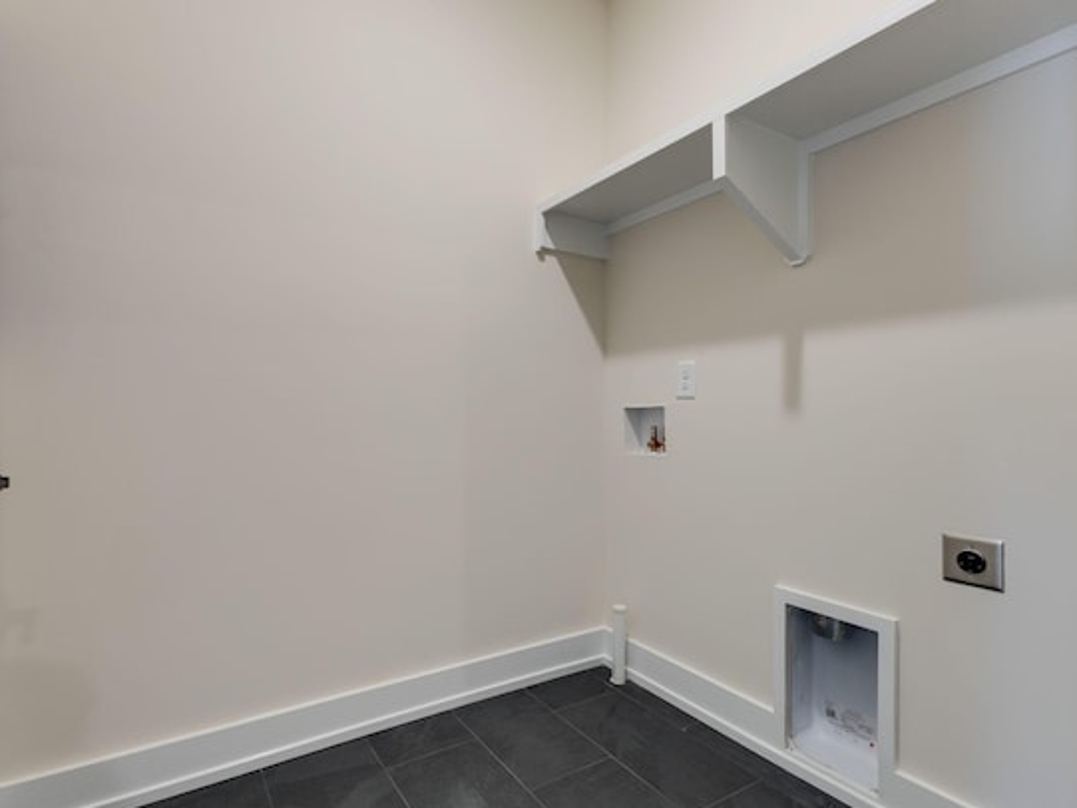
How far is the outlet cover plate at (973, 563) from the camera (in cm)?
123.9
